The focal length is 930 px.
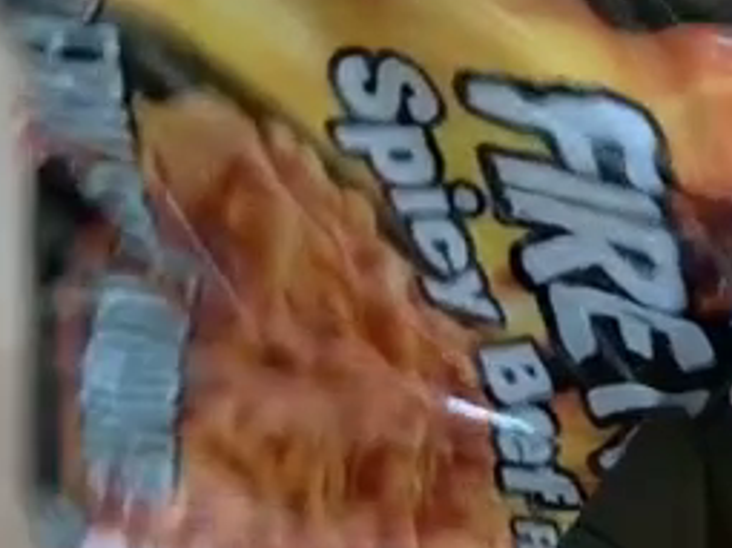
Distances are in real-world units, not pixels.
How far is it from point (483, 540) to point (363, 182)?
0.046 meters

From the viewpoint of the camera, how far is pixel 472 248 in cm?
9.8

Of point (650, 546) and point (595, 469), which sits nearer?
point (650, 546)

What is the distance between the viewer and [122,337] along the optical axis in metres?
0.122

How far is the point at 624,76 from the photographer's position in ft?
0.278

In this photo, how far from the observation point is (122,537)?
131 millimetres

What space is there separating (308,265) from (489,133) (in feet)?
0.088

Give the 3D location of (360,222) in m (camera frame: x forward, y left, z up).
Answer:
(0.102, 0.000, 0.005)

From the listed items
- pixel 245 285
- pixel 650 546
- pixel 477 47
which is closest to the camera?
pixel 650 546

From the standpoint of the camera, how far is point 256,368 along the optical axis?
0.116 metres

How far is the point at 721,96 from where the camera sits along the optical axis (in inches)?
3.23

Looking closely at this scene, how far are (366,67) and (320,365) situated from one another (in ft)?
0.120

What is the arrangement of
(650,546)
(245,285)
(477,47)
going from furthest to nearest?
(245,285) → (477,47) → (650,546)

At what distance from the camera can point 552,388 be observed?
0.102 meters

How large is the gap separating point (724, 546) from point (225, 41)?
0.224ft

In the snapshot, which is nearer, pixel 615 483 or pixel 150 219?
pixel 615 483

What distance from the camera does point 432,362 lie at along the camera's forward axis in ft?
0.349

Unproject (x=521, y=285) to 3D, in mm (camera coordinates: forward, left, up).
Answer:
(97, -17, -1)

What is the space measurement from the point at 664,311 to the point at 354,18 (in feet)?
0.139

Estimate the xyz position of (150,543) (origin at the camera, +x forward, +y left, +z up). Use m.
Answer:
(0.129, 0.027, -0.035)

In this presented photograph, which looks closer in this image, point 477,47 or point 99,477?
point 477,47

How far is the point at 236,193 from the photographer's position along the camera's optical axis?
10.6 centimetres

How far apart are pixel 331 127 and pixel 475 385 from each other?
0.033 m
